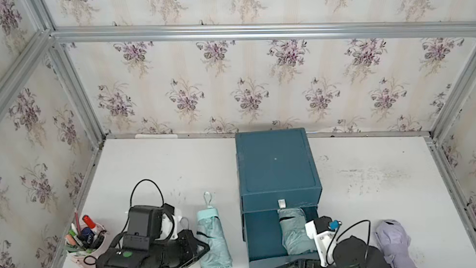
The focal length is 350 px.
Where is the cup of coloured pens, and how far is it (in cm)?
(82, 231), 87.7 cm
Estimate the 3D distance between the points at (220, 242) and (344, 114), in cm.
65.0
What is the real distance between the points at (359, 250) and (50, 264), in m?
0.855
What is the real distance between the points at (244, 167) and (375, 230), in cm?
41.0
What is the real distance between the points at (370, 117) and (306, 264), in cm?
75.3
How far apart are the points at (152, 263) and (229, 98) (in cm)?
66.7
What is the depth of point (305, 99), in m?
1.179
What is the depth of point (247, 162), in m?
0.861
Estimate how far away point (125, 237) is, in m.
0.652
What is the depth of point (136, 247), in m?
0.649
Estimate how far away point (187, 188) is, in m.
1.089
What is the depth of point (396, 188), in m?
1.101
